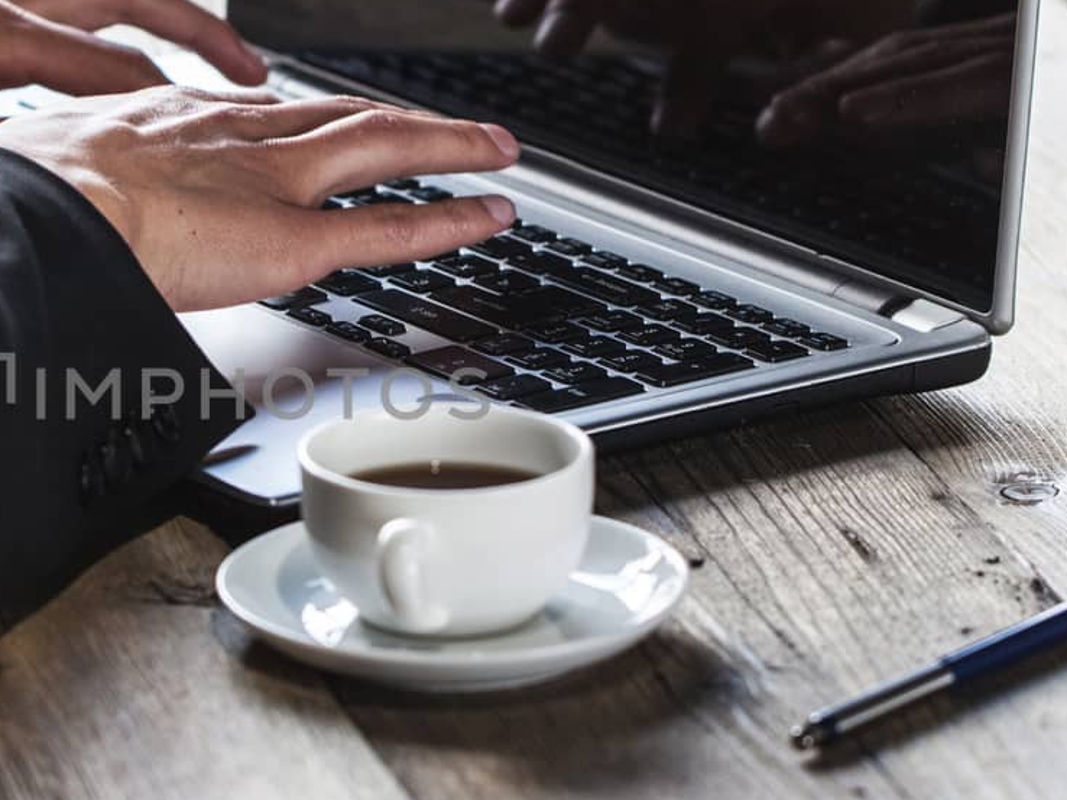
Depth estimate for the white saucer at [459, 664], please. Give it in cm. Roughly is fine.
119 centimeters.
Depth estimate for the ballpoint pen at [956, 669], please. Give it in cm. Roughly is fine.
122 centimeters.
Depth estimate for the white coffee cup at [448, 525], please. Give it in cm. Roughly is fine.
119 centimeters.
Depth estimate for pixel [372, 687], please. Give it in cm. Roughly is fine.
122 centimeters.
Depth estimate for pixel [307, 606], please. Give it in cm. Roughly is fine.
124 centimeters.
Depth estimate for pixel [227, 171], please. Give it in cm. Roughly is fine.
139 centimeters.
